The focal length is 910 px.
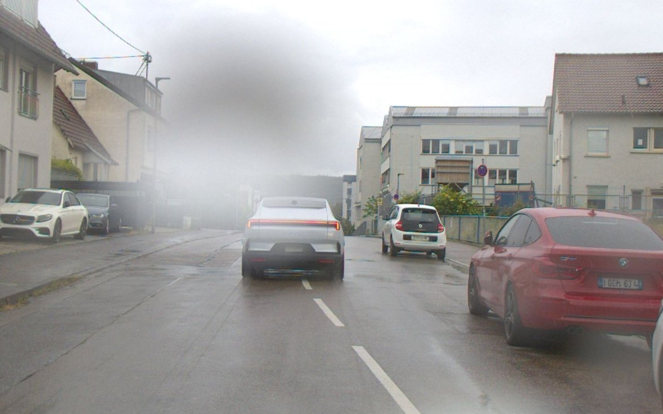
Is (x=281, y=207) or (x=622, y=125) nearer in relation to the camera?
(x=281, y=207)

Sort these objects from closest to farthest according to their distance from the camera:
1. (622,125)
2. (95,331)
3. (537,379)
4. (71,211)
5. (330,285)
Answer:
1. (537,379)
2. (95,331)
3. (330,285)
4. (71,211)
5. (622,125)

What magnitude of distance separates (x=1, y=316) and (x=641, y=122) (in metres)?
46.1

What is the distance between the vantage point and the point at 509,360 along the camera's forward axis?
9048 mm

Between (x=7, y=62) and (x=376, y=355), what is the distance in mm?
24327

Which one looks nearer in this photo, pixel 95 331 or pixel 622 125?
pixel 95 331

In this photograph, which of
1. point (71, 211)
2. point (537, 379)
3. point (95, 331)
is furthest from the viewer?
point (71, 211)

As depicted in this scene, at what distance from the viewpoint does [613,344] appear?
9.53 m

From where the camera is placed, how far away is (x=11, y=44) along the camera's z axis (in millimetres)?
29737

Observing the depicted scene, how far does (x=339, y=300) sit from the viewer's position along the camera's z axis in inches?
526

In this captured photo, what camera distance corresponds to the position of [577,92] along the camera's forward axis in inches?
2118

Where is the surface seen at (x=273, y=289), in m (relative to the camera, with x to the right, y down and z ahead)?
(-0.96, 1.29, 15.06)

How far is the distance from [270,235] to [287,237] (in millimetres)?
293

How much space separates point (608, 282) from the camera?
927cm

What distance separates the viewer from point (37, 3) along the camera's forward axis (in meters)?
32.8

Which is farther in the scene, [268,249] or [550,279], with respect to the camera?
[268,249]

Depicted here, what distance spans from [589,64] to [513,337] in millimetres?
49288

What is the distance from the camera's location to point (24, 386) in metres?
7.31

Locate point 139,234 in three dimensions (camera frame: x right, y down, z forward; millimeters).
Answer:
(-7249, 995, 34005)

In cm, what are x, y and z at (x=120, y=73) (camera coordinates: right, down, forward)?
(-1297, -785, 5522)

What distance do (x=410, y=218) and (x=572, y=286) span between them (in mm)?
18227

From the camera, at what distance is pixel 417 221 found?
27289mm

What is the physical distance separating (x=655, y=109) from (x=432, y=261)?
28992 millimetres
